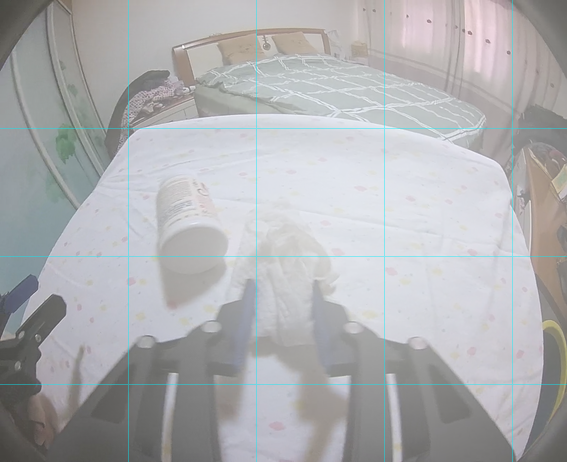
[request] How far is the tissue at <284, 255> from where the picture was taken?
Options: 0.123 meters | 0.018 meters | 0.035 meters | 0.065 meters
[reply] 0.123 meters
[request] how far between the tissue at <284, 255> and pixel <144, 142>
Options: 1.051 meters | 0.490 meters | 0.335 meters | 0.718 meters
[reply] 0.335 meters
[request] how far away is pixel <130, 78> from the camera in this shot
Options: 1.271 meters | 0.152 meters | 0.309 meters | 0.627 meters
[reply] 1.271 meters
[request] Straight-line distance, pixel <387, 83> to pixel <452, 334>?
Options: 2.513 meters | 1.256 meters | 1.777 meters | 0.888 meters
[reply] 1.777 meters
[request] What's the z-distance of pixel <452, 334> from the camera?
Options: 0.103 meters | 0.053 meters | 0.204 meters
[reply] 0.103 meters
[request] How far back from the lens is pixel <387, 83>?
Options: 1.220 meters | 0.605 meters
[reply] 1.220 meters
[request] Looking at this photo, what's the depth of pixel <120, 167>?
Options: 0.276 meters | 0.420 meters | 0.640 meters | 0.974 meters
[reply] 0.276 meters
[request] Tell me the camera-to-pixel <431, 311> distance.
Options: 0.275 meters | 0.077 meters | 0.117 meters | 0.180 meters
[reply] 0.117 meters
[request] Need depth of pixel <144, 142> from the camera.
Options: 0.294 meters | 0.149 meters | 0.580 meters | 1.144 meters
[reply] 0.294 meters
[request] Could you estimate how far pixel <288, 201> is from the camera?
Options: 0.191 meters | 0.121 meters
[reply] 0.191 meters
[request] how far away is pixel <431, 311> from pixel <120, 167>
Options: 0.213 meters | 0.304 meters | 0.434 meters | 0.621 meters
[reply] 0.434 meters
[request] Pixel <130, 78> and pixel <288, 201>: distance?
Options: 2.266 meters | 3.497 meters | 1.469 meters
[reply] 2.266 meters
